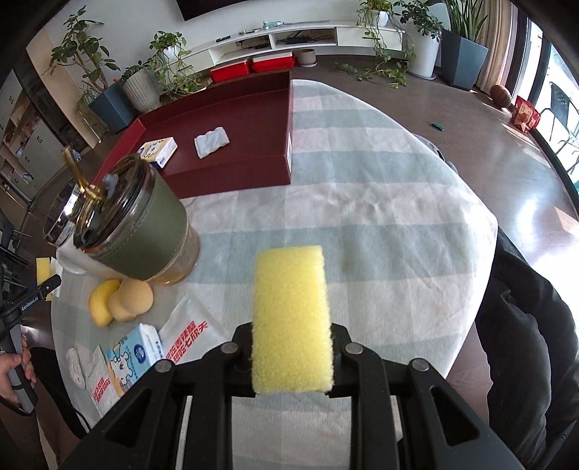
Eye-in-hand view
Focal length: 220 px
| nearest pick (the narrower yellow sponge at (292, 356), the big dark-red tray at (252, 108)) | the narrower yellow sponge |
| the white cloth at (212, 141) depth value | 28.0 centimeters |
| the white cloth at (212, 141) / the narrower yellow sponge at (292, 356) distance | 31.0 centimeters |
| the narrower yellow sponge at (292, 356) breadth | 2.7 centimeters |
